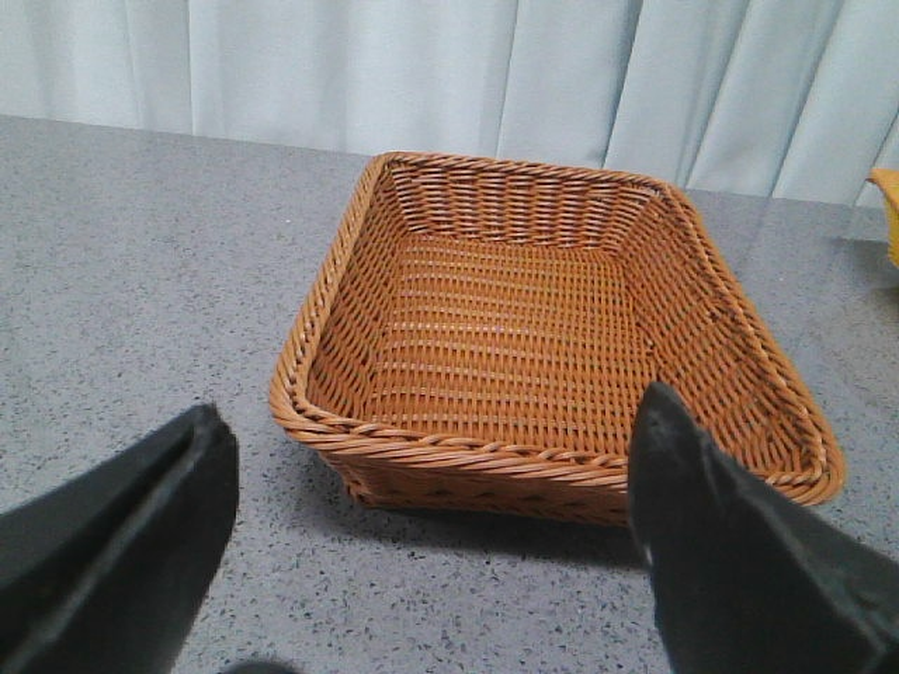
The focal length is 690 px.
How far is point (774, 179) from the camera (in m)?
0.750
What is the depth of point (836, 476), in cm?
27.6
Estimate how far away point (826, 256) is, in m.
0.624
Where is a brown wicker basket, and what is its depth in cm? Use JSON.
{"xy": [492, 316], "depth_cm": 45.6}
